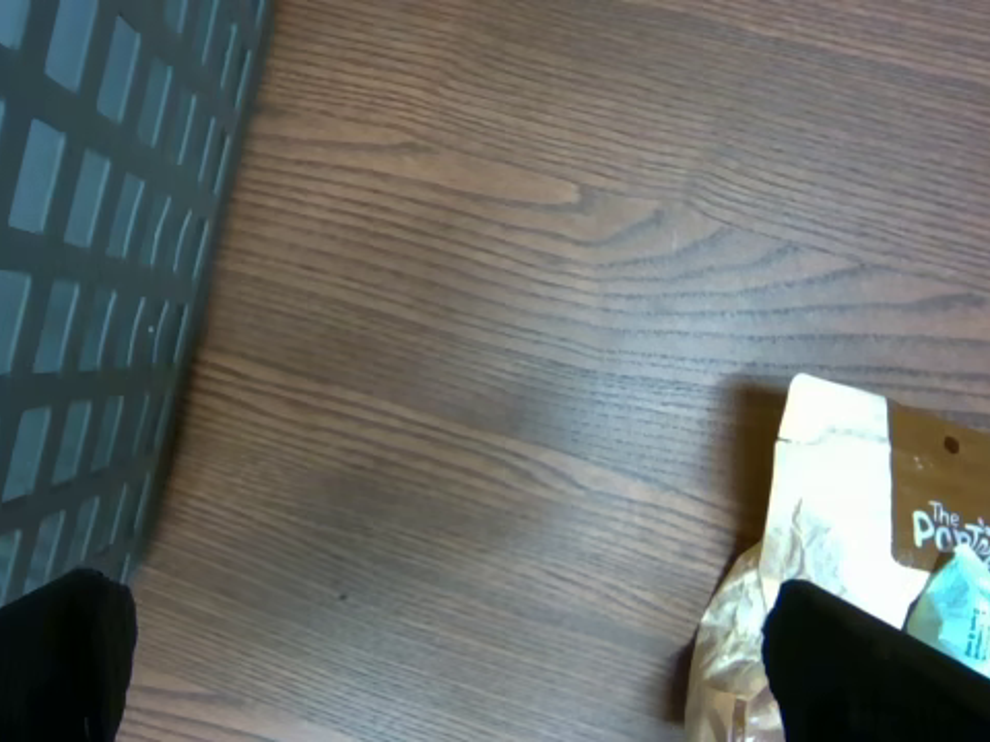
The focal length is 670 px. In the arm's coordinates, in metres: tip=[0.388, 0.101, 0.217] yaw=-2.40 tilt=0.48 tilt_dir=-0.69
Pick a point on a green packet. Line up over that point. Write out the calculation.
Green packet: at (986, 627)
Going straight down, the gripper lands at: (471, 451)
Gap right in the image ≈ 0.185 m
Gap up in the image ≈ -0.051 m
Image right, in the arm's axes = (cos(yaw), sin(yaw)) = (cos(-2.40), sin(-2.40)) = (-0.737, -0.675)
Image up, in the arm's axes = (-sin(yaw), cos(yaw)) = (0.675, -0.737)
Move = gap right × image right + gap up × image up = 0.185 × (-0.737, -0.675) + (-0.051) × (0.675, -0.737) = (-0.171, -0.087) m
Target = tip + move = (0.388, 0.101) + (-0.171, -0.087) = (0.217, 0.014) m
Distance to move = √((-0.171)² + (-0.087)²) = 0.192 m
Lined up before the move (within 0.02 m)? 0.192 ≥ 0.02, so no
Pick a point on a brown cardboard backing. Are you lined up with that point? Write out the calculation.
Brown cardboard backing: at (955, 491)
Going straight down, the gripper lands at: (471, 451)
Gap right in the image ≈ 0.191 m
Gap up in the image ≈ -0.008 m
Image right, in the arm's axes = (cos(yaw), sin(yaw)) = (cos(-2.40), sin(-2.40)) = (-0.737, -0.675)
Image up, in the arm's axes = (-sin(yaw), cos(yaw)) = (0.675, -0.737)
Move = gap right × image right + gap up × image up = 0.191 × (-0.737, -0.675) + (-0.008) × (0.675, -0.737) = (-0.146, -0.123) m
Target = tip + move = (0.388, 0.101) + (-0.146, -0.123) = (0.242, -0.022) m
Distance to move = √((-0.146)² + (-0.123)²) = 0.191 m
Lined up (within 0.02 m)? 0.191 ≥ 0.02, so no
